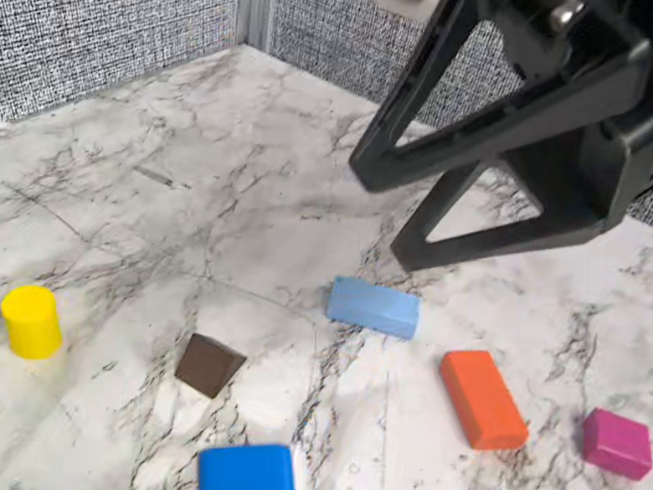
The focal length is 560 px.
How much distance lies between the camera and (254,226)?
0.46 m

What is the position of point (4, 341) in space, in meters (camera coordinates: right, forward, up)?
(-0.198, 0.317, -0.055)

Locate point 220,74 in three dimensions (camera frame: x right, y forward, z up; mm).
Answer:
(-126, 664, 180)

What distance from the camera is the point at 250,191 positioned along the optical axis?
19.31 inches

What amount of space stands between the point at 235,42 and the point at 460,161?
0.68 metres

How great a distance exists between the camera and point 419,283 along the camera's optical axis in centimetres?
43.6

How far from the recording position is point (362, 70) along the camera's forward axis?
749mm

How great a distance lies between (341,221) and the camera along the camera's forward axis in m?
0.48

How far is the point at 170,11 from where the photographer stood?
680mm

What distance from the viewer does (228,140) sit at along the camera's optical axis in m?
0.55

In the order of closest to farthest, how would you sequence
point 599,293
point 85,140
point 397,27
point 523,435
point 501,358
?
1. point 523,435
2. point 501,358
3. point 599,293
4. point 85,140
5. point 397,27

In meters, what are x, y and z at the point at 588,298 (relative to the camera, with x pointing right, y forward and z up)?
(0.196, 0.463, -0.042)

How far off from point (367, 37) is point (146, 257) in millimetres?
443

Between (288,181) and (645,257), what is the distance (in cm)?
31.0

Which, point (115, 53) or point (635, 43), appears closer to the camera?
point (635, 43)

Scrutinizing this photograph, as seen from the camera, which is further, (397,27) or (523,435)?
(397,27)

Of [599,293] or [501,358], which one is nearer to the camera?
[501,358]

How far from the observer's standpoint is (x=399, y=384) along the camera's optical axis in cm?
35.5

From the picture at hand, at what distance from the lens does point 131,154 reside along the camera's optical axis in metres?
0.50

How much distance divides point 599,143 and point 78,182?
1.259 ft

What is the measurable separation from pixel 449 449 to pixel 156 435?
167mm

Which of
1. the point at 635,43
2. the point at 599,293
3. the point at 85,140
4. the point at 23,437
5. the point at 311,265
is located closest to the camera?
the point at 635,43

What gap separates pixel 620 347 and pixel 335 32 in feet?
1.62
